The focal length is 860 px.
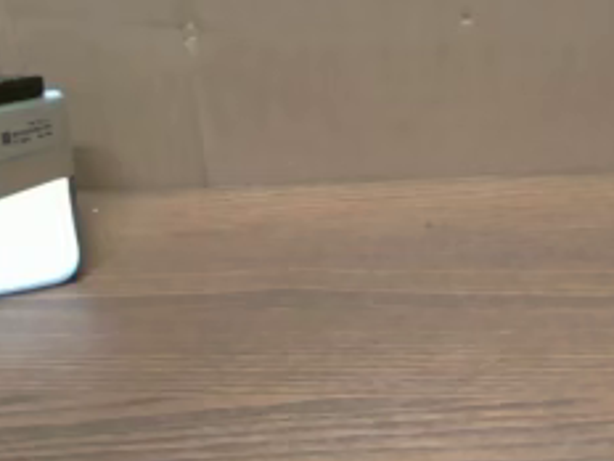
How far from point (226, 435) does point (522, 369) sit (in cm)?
14.6

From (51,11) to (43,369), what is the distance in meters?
0.284

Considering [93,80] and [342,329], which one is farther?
[93,80]

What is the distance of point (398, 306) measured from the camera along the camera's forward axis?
0.483m

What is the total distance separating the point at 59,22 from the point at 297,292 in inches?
10.99

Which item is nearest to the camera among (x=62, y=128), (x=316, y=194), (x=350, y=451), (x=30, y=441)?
(x=62, y=128)

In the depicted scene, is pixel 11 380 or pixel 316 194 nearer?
pixel 11 380

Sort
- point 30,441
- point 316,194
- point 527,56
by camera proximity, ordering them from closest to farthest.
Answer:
point 30,441 < point 527,56 < point 316,194

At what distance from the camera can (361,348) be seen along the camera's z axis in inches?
17.67

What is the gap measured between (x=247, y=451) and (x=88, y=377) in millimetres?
108

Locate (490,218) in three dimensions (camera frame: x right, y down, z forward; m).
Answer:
(0.120, -0.008, 0.567)

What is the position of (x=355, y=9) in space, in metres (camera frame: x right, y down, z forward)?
(0.033, -0.151, 0.585)

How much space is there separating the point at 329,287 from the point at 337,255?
38 millimetres

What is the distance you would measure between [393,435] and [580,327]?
128 millimetres

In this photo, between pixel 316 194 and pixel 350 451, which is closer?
pixel 350 451

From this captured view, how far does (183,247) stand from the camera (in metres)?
0.571

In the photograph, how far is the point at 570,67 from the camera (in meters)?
0.585

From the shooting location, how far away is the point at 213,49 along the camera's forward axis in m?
0.611

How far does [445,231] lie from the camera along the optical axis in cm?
55.7

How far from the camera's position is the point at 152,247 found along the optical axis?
1.888ft

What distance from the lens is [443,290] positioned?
0.494 meters

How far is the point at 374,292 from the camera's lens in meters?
0.497

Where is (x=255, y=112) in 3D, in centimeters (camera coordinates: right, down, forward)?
(-3.8, -8.7, 62.9)
